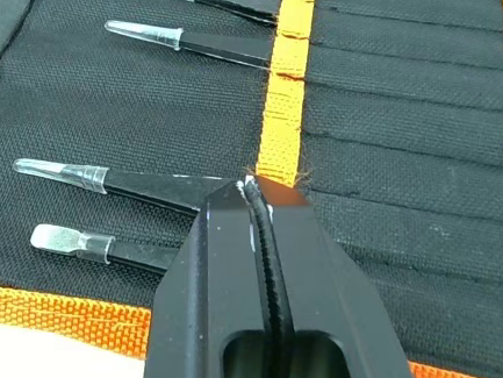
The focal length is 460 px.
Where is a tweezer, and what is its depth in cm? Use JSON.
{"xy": [250, 51], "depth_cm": 13.0}
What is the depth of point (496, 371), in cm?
8.6
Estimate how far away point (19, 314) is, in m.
0.095
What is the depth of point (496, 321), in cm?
9.0
